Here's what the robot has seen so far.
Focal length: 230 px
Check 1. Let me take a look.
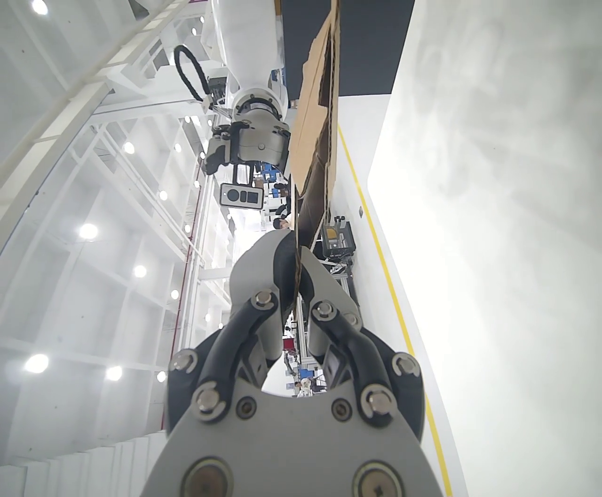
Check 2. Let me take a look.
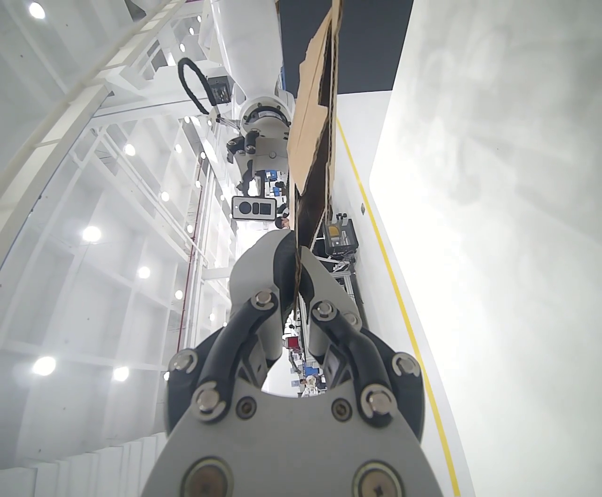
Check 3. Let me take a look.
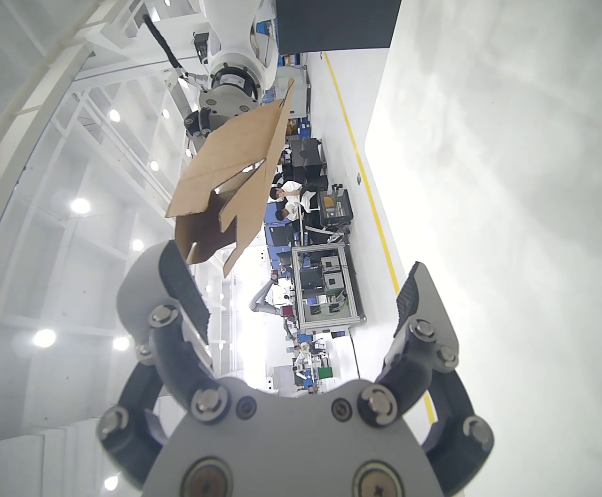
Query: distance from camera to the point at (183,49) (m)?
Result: 5.11
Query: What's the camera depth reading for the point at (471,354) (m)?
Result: 0.35
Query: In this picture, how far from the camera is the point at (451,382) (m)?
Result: 0.08
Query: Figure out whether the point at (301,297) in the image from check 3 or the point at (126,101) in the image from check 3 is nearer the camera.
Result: point at (301,297) in the image from check 3
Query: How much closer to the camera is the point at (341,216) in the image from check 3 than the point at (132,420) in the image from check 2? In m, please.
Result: 1.72
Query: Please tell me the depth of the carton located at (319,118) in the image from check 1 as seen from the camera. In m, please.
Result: 0.10
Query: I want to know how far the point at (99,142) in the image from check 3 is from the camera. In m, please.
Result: 5.00
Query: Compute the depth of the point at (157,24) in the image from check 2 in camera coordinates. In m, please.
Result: 5.22
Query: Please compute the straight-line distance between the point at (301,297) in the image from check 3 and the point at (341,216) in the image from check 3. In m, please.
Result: 1.25
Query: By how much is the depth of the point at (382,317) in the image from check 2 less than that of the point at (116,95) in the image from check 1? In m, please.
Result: 2.78
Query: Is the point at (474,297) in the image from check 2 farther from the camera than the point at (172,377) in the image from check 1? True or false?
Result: true
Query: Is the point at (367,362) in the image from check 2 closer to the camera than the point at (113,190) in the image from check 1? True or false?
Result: true
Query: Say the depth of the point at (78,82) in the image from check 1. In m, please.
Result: 4.58
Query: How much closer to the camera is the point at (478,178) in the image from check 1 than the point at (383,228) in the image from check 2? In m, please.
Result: 1.93
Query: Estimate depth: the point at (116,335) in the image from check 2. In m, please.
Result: 4.84
